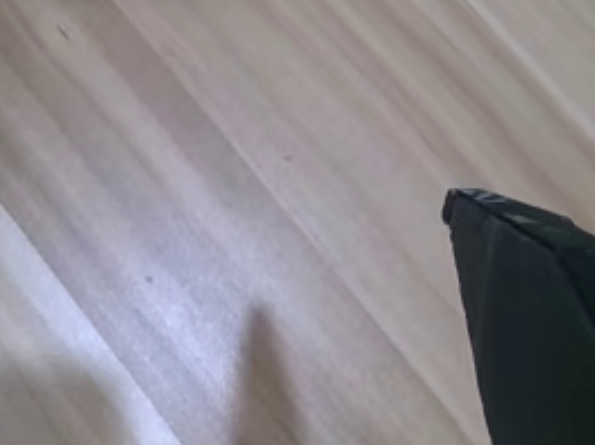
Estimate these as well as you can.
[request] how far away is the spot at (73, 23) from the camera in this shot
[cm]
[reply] About 23.1cm.
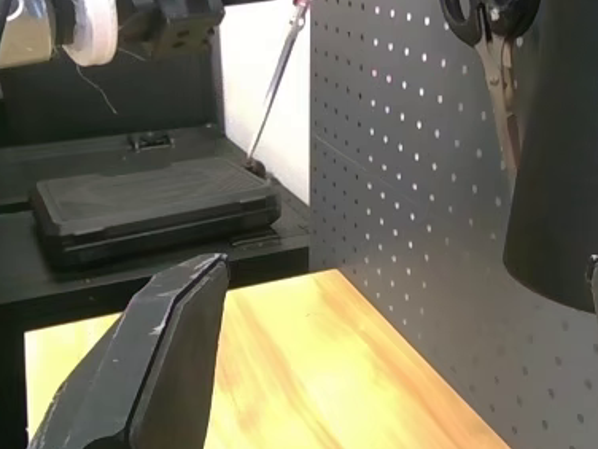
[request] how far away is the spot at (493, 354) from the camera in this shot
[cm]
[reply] About 40.8cm.
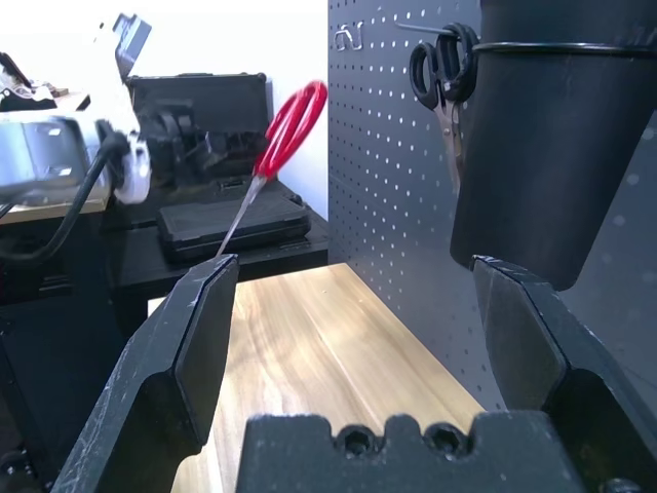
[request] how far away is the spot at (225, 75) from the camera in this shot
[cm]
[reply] About 128.3cm.
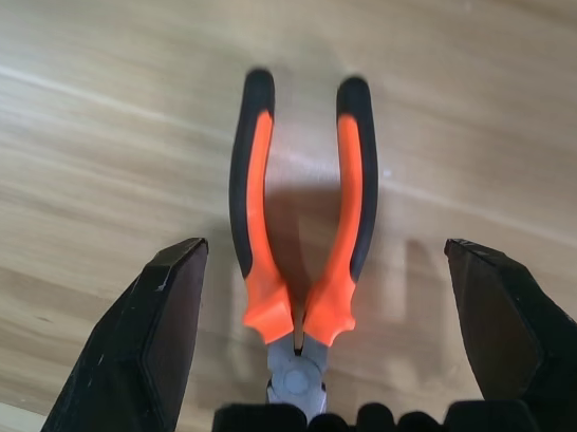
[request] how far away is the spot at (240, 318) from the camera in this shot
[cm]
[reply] About 17.5cm.
